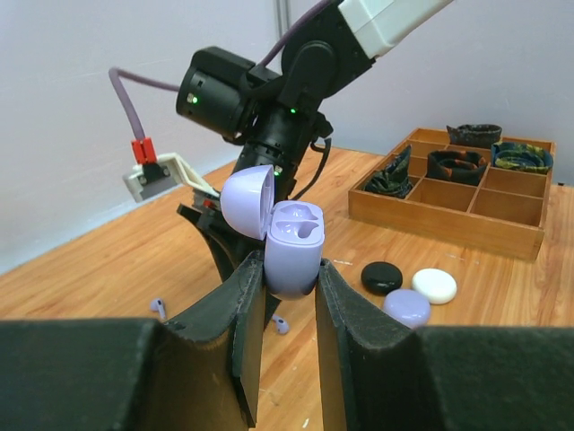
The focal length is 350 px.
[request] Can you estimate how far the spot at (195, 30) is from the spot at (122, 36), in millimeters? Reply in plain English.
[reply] Somewhere around 159 mm.
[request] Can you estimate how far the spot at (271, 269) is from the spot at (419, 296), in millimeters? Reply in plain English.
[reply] Somewhere around 302 mm.
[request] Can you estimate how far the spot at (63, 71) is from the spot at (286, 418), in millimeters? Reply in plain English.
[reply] Somewhere around 582 mm.
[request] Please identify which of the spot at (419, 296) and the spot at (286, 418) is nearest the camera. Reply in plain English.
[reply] the spot at (286, 418)
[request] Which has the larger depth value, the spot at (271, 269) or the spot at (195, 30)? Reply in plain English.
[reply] The spot at (195, 30), I'd say.
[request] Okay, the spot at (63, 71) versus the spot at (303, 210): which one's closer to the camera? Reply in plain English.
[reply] The nearer one is the spot at (303, 210).
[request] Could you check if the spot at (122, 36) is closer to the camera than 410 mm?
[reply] no
